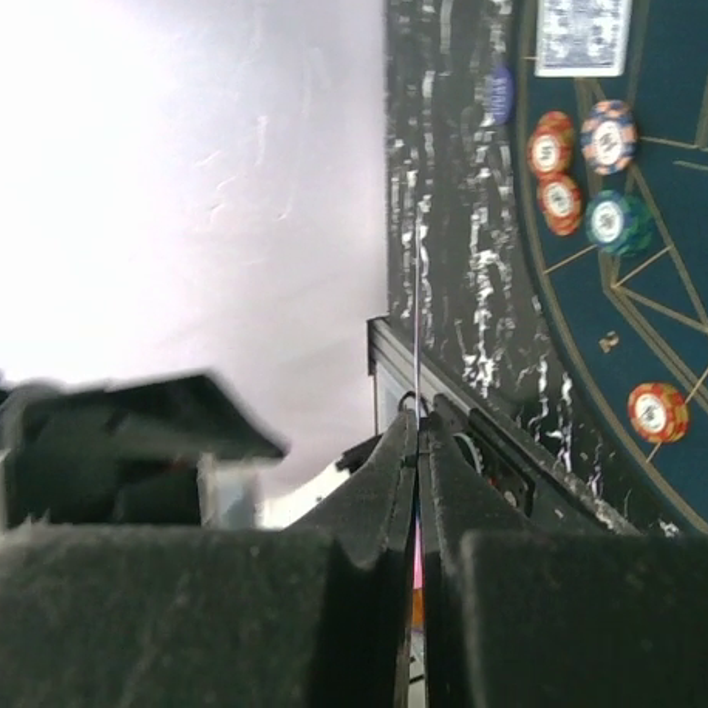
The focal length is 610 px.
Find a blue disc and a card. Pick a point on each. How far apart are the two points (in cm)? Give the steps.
Blue disc: at (498, 82), depth ≈ 50.2 cm
Card: at (585, 8), depth ≈ 40.4 cm
Gap in the image plane ≈ 4.7 cm
Depth gap = 50.2 - 40.4 = 9.8 cm
Distance = √(gap in the image plane² + depth gap²) = √(4.7² + 9.8²) = 10.9 cm
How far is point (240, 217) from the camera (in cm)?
76.1
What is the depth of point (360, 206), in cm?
82.3
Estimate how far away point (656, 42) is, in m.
0.36
